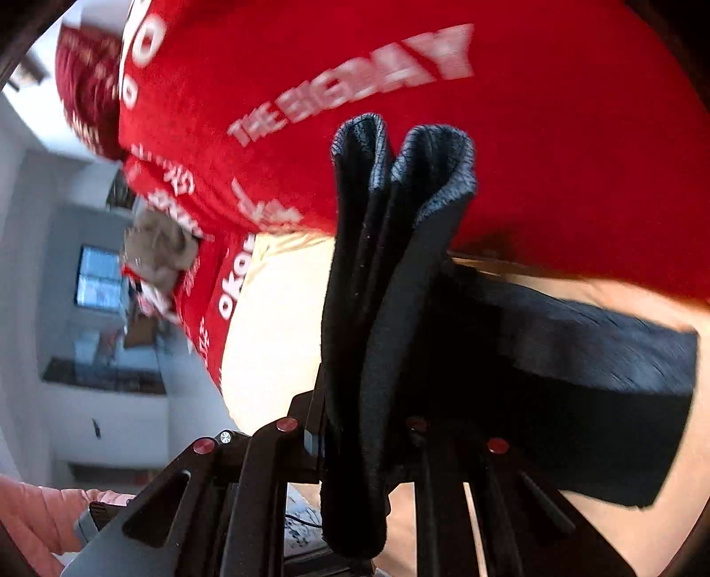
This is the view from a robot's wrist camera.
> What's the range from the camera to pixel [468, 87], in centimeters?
About 12.0 cm.
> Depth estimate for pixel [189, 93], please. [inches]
About 9.3 in.
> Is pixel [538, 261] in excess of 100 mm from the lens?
Yes.
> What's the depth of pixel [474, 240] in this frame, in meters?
About 0.237 m.
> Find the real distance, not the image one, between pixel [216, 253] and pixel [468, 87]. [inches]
About 39.7 in.
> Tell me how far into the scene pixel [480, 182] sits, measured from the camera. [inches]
About 7.0 in.
